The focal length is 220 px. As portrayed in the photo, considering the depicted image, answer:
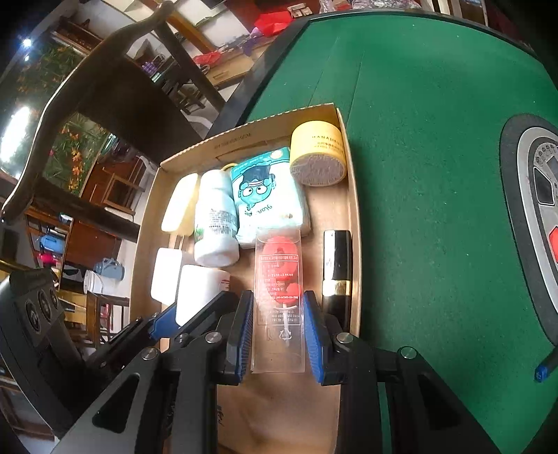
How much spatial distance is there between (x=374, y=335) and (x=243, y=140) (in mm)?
182

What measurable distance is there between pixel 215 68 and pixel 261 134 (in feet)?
7.942

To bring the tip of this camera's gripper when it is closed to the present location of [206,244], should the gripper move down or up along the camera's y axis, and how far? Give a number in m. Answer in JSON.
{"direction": "up", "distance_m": 0.034}

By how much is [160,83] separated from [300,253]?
5.411 ft

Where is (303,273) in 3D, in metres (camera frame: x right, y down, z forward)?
(0.019, 0.021, 0.141)

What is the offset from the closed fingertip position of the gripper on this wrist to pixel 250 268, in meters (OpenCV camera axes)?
(-0.020, -0.016, 0.030)

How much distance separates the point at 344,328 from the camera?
0.353ft

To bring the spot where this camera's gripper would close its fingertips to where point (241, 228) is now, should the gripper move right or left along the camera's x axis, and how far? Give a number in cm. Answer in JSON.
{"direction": "left", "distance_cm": 2.5}

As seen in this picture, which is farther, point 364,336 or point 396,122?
point 396,122

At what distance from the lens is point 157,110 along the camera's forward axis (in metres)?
0.272

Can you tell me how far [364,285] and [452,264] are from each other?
0.203ft

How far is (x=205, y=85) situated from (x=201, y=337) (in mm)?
505

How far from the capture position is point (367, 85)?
0.546ft

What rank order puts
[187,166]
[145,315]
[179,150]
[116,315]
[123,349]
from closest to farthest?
[123,349] → [145,315] → [187,166] → [179,150] → [116,315]

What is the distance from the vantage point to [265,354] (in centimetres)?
10.2

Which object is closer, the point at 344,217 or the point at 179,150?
the point at 344,217

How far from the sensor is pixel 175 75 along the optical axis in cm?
107.2

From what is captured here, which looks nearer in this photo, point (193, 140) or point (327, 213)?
point (327, 213)

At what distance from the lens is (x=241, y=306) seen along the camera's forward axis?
0.324 feet

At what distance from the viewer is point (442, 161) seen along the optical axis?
0.117 m

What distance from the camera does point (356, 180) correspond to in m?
0.149

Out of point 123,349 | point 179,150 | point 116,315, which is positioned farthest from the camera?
point 116,315

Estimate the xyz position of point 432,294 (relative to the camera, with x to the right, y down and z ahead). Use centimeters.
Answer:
(9.7, 3.3, 10.4)

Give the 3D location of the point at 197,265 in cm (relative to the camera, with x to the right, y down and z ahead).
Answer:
(-6.8, 2.1, 17.6)

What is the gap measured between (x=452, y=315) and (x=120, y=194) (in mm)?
2819

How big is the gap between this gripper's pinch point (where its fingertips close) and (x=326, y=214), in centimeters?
6.6

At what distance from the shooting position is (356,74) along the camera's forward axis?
0.177 meters
